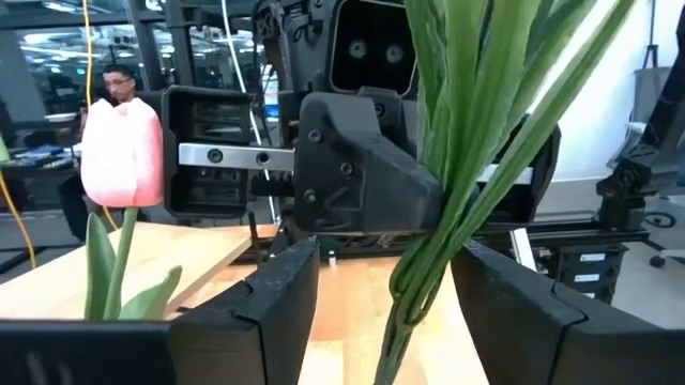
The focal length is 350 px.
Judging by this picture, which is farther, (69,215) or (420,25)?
(69,215)

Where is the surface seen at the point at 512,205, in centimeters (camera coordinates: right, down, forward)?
(9.0, 0.5, 18.6)

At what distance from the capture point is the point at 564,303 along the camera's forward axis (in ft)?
0.208

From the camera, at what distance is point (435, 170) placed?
0.095 m

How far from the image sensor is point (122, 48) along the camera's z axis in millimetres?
2916

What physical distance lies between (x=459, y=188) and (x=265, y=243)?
2.049ft

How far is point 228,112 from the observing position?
15.1cm

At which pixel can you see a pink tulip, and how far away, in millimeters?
(121, 150), 137 millimeters

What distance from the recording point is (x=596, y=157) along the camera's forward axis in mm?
2941

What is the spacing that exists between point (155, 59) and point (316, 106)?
342.2cm

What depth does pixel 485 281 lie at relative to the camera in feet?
0.269

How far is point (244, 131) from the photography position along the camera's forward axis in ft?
0.508

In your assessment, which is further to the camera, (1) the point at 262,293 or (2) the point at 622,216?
(2) the point at 622,216

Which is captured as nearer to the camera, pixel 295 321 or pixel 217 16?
pixel 295 321

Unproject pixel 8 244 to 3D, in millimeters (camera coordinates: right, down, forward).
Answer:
(-2340, 334, 2382)

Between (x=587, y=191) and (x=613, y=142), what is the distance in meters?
0.449

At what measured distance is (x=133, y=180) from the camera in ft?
0.463

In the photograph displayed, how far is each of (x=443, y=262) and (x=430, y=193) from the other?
2.0 centimetres
